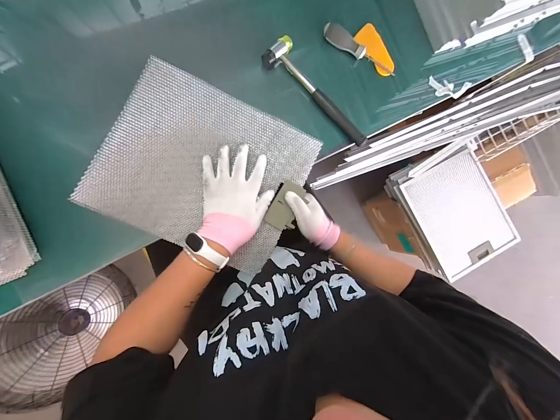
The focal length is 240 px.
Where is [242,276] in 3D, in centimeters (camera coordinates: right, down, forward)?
(-6.8, 12.2, 42.8)

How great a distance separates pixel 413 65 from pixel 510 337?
56.7 centimetres

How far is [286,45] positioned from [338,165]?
0.33 m

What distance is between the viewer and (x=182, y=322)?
13.24 inches

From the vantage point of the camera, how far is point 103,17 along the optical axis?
853 millimetres

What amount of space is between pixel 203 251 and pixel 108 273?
0.80 meters

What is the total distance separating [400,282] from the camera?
0.41 meters

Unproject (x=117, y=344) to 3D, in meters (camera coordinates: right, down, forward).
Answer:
(-0.207, 0.171, 0.301)

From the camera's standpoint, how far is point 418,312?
25.9cm

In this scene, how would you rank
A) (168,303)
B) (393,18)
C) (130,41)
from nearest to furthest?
(168,303)
(393,18)
(130,41)

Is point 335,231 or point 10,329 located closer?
point 335,231

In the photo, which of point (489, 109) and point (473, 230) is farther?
point (473, 230)

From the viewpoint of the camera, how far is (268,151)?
0.43 metres

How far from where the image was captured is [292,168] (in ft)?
1.43

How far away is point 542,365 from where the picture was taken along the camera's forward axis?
18.8cm

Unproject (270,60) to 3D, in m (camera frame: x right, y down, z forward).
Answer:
(-0.016, -0.265, 0.419)

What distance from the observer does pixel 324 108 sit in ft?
1.46

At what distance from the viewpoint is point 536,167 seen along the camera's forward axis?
121.9cm

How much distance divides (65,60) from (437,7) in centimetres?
111.7

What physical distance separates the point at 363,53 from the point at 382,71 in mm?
56

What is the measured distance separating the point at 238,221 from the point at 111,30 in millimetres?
1009

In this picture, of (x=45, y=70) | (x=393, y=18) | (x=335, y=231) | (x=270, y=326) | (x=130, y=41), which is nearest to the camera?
(x=270, y=326)
